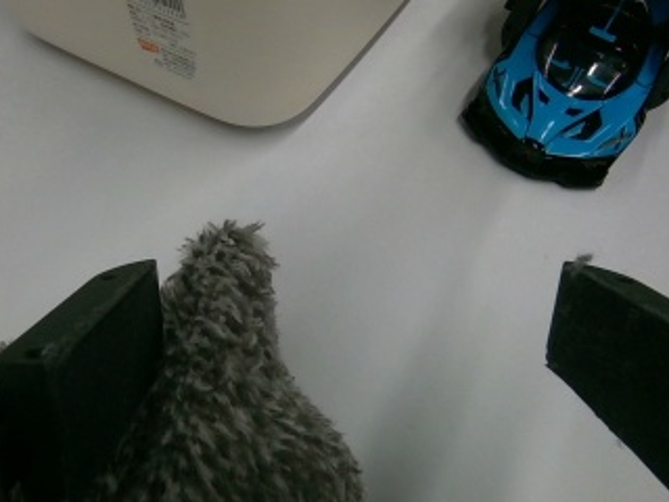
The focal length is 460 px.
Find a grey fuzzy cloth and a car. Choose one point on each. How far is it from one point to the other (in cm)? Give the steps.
Grey fuzzy cloth: pixel (231, 440), depth ≈ 7.9 cm
Car: pixel (555, 113), depth ≈ 19.3 cm
Difference in the image plane ≈ 14.9 cm
Depth difference = 19.3 − 7.9 = 11.4 cm
Total distance = √(difference in the image plane² + depth difference²) = √(14.9² + 11.4²) = 18.8 cm
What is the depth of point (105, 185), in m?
0.186
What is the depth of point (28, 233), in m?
0.172
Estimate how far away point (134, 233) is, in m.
0.174
